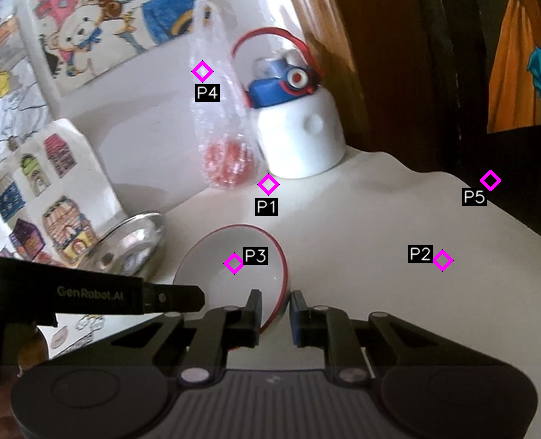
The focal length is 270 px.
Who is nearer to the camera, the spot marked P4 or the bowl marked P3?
That would be the bowl marked P3.
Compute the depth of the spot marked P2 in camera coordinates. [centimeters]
I'd estimate 15.6 centimeters.
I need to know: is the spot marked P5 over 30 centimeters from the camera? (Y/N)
Y
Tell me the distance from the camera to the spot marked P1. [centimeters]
It's 33.5 centimeters away.
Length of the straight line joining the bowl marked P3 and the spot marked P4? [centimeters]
Roughly 23.9 centimeters.
